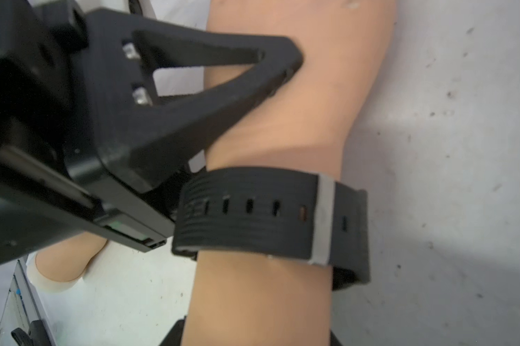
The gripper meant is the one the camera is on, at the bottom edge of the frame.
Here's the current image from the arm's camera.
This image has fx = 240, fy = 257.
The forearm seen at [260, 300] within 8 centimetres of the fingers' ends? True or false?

True.

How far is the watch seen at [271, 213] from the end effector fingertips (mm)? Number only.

57

